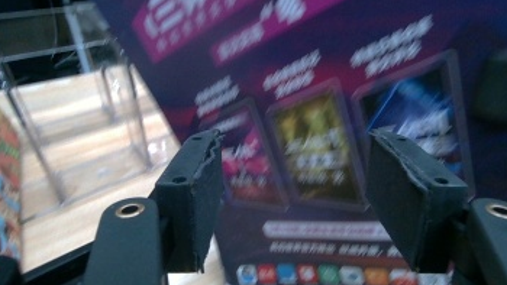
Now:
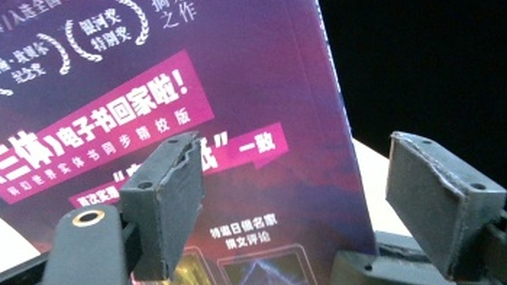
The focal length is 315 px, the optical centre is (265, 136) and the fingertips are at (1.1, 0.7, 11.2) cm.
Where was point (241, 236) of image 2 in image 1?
[384, 58]
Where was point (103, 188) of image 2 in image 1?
[247, 30]
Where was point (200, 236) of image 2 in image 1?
[340, 68]
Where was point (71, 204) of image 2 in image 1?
[210, 58]
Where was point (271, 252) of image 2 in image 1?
[416, 68]
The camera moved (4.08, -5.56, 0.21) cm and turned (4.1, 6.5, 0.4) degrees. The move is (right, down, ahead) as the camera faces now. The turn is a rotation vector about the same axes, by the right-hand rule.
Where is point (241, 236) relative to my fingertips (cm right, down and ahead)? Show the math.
Same point in image 1: (384, 58)
Lens distortion: small
With the camera's turn undone = (384, 58) rotated by (-4.1, -6.5, -0.4) degrees = (343, 83)
Parallax in y = 83 − 236 = -153 px
Pixels from centre = 83 − 136 = -53 px
Depth = (focal length × move down − pixels from centre × move ahead) / parallax = (315 × (-5.56) − (-53) × 0.21) / (-153) = (-1751.4 − (-11.13)) / (-153) = -1740.27 / (-153) = 11.4 cm
Right of the camera = (x − centre x) × depth / focal length = (241 − 265) × 11.4 / 315 = -0.9 cm
Down from the camera = (y − centre y) × depth / focal length = (236 − 136) × 11.4 / 315 = 3.6 cm
From the fingertips = (right, down, depth) − fingertips = (-0.9, 3.6, 11.4) − (1.1, 0.7, 11.2) = (-2.0, 2.9, 0.2) cm
Between the fingers? no
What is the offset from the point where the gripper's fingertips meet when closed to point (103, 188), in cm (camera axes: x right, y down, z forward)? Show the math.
Same point in image 1: (247, 30)
Lens distortion: small
With the camera's turn undone = (247, 30) rotated by (-4.1, -6.5, -0.4) degrees = (211, 54)
Parallax in y = 54 − 188 = -134 px
Pixels from centre = 54 − 136 = -82 px
Depth = (focal length × move down − pixels from centre × move ahead) / parallax = (315 × (-5.56) − (-82) × 0.21) / (-134) = (-1751.4 − (-17.22)) / (-134) = -1734.18 / (-134) = 12.9 cm
Right of the camera = (x − centre x) × depth / focal length = (103 − 265) × 12.9 / 315 = -6.6 cm
Down from the camera = (y − centre y) × depth / focal length = (188 − 136) × 12.9 / 315 = 2.1 cm
From the fingertips = (right, down, depth) − fingertips = (-6.6, 2.1, 12.9) − (1.1, 0.7, 11.2) = (-7.7, 1.4, 1.7) cm
Between the fingers? no
